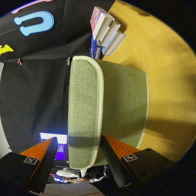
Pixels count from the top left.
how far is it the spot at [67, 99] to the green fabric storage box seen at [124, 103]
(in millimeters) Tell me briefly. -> I get 903 mm.
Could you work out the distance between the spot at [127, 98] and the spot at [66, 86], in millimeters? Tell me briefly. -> Approximately 914 mm.
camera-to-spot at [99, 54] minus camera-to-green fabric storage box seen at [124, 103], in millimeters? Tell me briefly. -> 256 mm behind.
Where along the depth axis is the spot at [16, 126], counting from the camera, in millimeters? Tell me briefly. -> Estimated at 820 mm.
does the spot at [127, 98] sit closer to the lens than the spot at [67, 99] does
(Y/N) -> Y
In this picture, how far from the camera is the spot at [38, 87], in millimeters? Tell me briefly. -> I'd say 899 mm.
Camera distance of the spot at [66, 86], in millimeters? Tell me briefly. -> 961 mm or so.
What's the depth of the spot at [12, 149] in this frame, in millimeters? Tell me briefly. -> 731 mm.
